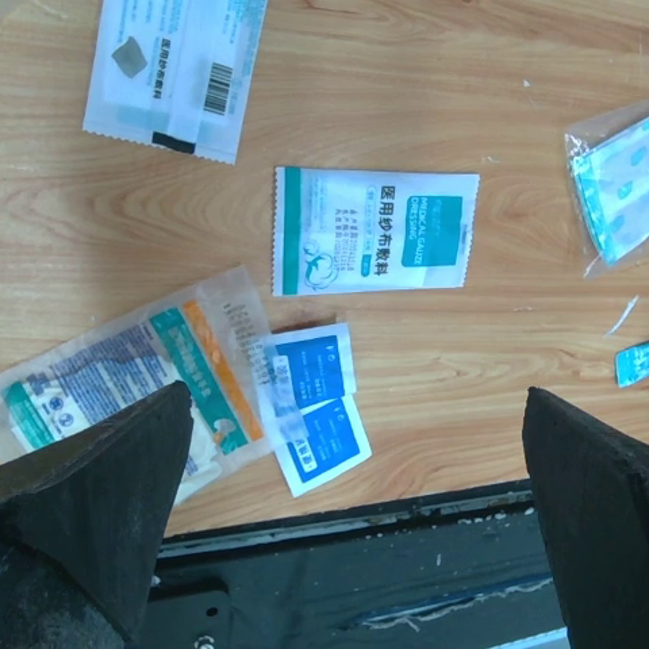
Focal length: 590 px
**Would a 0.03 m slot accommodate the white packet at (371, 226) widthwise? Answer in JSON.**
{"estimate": false}

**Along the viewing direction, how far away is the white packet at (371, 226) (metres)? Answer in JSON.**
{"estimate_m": 0.280}

